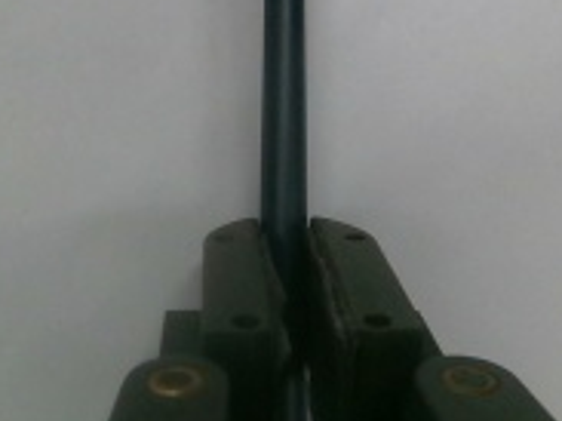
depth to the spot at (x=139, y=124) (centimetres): 11.2
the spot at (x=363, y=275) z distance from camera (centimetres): 8.2
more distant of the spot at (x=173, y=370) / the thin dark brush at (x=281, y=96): thin dark brush at (x=281, y=96)
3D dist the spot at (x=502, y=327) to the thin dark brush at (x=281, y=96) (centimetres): 5.8
